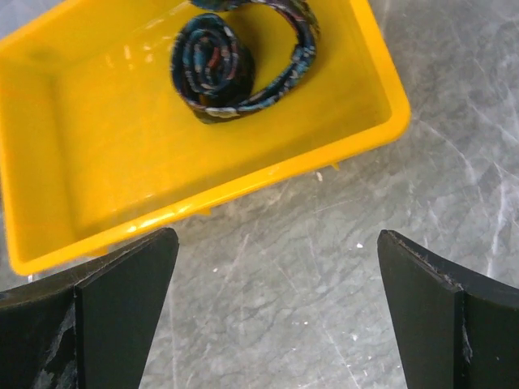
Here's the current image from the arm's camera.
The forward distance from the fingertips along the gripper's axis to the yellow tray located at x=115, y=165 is 181 mm.
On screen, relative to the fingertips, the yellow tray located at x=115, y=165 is higher.
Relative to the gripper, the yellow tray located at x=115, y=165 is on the left.
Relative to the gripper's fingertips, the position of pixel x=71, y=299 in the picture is lower.
